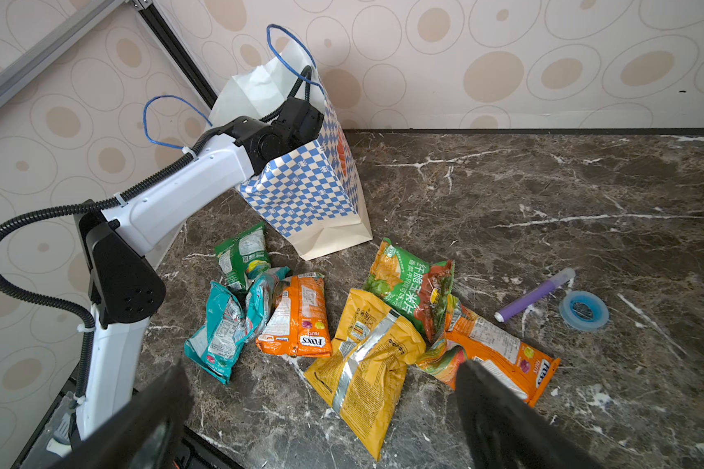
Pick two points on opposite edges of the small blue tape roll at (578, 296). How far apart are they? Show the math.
True size ≈ 5.2 cm
Opposite edges: (576, 328), (593, 294)
Size in pixels = √((593 − 576)² + (328 − 294)²) = 38 px
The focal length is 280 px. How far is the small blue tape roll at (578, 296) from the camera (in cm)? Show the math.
Depth = focal length × true size ÷ size in pixels = 280 × 5.2 ÷ 38 = 38.3 cm
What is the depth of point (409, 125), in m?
0.72
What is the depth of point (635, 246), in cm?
42.1
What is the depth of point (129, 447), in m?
0.07
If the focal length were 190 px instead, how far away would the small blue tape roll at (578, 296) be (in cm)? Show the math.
Depth = focal length × true size ÷ size in pixels = 190 × 5.2 ÷ 38 = 26.0 cm
